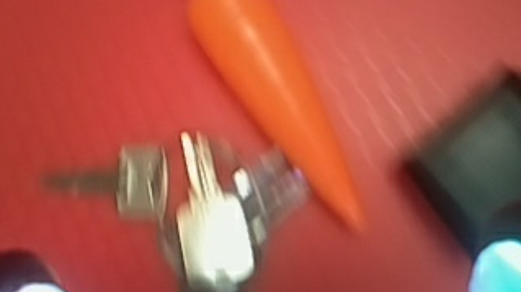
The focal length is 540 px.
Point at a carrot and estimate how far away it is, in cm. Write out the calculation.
Position in the image: (267, 70)
Edge pixels: (228, 85), (295, 41)
Apparent size = sqrt((295 - 228)^2 + (85 - 41)^2) = 80 px
True size: about 2.8 cm
Depth = focal length * true size / apparent size = 540 * 2.8 / 80 = 18.9 cm
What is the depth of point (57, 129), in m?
0.203
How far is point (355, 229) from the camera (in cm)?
18.9
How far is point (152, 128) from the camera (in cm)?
20.0
